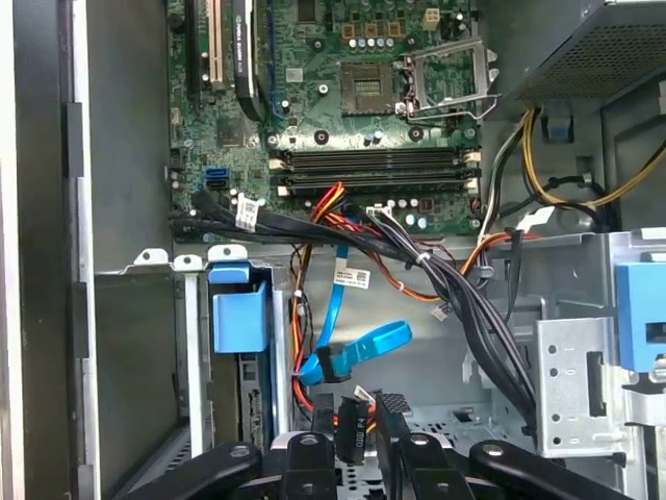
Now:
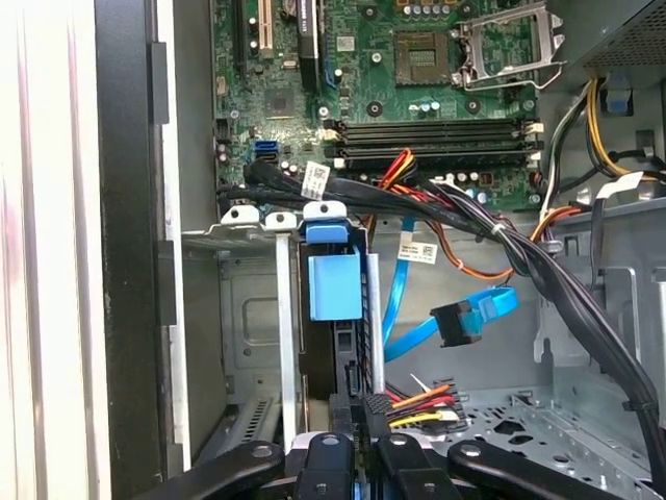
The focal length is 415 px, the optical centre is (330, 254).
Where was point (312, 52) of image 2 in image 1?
[248, 91]
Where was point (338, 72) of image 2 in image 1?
[285, 103]
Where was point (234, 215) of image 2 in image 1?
[146, 257]
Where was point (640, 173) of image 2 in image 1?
[552, 208]
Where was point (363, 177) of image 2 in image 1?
[307, 204]
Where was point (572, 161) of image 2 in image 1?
[515, 186]
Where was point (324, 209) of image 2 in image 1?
[226, 252]
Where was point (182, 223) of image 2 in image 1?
[97, 264]
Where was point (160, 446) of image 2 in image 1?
[70, 467]
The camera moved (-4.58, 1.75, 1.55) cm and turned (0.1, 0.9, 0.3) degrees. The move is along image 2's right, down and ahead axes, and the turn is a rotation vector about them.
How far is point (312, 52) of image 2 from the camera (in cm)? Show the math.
Match in image 1: (248, 91)
Lens distortion: small
Corrected for the turn = (248, 91) rotated by (-0.1, -0.9, -0.3) degrees = (240, 92)
Parallax in x = 240 - 312 = -72 px
Pixels from centre = 240 - 330 = -90 px
Depth = (focal length × move right - pixels from centre × move ahead) / parallax = (415 × (-4.58) - (-90) × 1.55) / (-72) = (-1900.7 - (-139.5)) / (-72) = -1761.2 / (-72) = 24.5 cm
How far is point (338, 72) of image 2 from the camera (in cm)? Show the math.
Match in image 1: (285, 103)
Lens distortion: small
Corrected for the turn = (285, 103) rotated by (-0.1, -0.9, -0.3) degrees = (278, 104)
Parallax in x = 278 - 338 = -60 px
Pixels from centre = 278 - 330 = -52 px
Depth = (focal length × move right - pixels from centre × move ahead) / parallax = (415 × (-4.58) - (-52) × 1.55) / (-60) = (-1900.7 - (-80.6)) / (-60) = -1820.1 / (-60) = 30.3 cm
